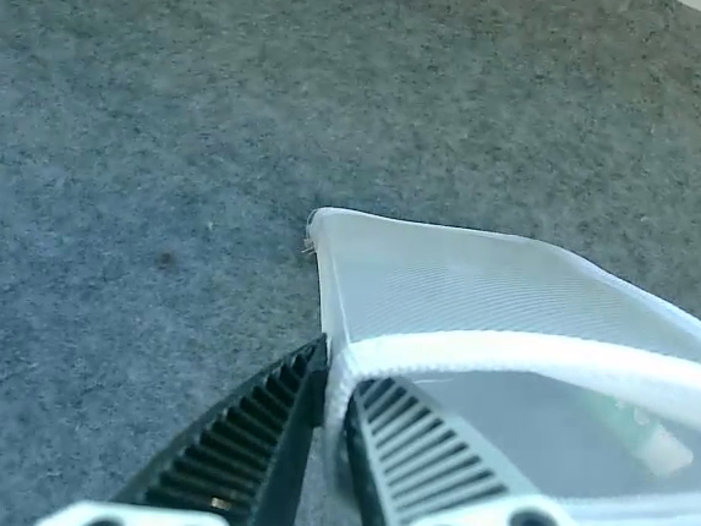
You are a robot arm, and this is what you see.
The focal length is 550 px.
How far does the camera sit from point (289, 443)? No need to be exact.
Maybe 11 cm.
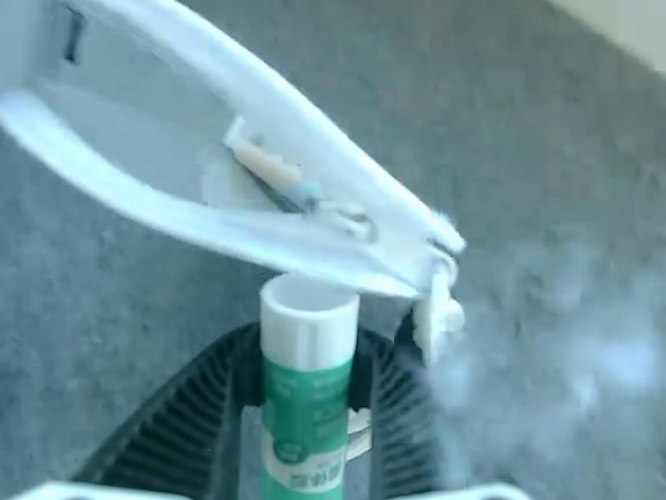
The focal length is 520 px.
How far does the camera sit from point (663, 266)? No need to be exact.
Maybe 32 cm.
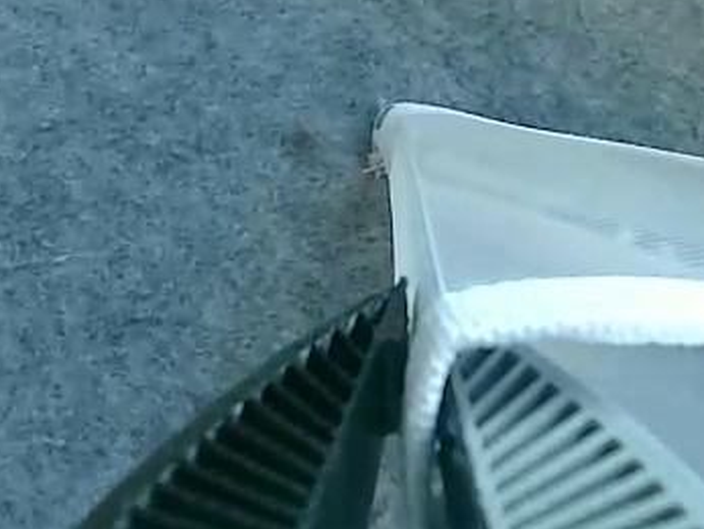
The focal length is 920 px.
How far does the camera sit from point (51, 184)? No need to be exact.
Maybe 29 cm.
